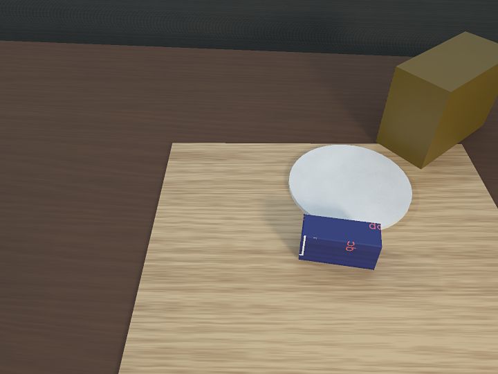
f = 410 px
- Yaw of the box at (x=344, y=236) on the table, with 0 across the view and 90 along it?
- Approx. 10°
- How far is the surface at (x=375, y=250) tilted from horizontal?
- Approx. 89°
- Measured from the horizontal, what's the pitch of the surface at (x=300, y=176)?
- Approx. 0°
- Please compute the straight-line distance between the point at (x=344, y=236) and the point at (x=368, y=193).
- Approx. 3 inches
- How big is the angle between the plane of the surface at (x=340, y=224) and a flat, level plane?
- Approx. 0°
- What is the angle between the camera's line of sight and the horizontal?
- Approx. 45°
